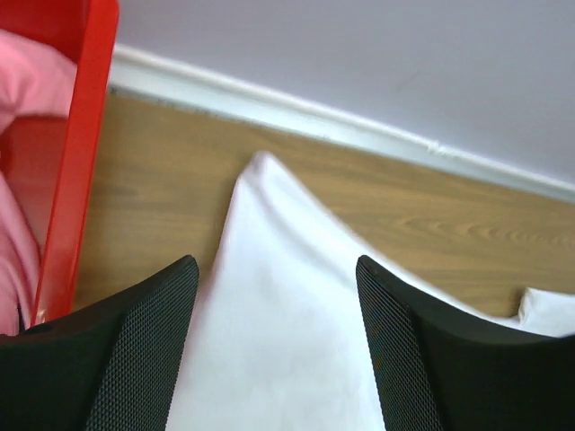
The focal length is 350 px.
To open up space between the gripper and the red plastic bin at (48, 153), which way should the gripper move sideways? right
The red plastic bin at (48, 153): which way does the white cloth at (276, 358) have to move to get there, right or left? left
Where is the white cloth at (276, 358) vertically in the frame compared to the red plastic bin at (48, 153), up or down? down
